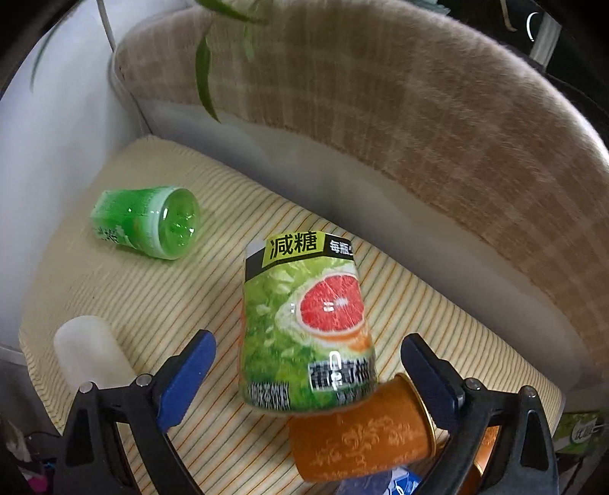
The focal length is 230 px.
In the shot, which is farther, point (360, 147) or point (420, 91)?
point (360, 147)

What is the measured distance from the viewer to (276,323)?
10.5 centimetres

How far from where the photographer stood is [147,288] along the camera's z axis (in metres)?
0.191

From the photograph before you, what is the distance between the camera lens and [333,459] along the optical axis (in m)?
0.097

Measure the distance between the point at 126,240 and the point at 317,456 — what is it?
228 millimetres

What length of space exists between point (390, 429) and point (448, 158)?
0.558ft

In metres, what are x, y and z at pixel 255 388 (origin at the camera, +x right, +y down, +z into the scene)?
(-0.024, 0.058, 0.098)

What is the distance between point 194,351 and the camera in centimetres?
8.6

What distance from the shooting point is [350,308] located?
11.3cm

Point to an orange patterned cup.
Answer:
[362, 434]

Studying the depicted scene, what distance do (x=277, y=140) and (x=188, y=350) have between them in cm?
20.9

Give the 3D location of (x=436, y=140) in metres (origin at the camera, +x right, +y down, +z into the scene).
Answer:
(0.084, -0.080, 0.119)

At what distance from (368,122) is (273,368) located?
0.164 meters

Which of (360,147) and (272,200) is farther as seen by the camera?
(272,200)

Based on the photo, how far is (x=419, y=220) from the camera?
190 mm

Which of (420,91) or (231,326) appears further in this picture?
(231,326)

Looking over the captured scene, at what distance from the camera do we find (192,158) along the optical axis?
253mm

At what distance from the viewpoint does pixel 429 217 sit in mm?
180

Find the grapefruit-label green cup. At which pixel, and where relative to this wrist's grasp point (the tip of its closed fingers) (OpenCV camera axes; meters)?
(305,328), offset (-0.002, -0.008, -0.027)
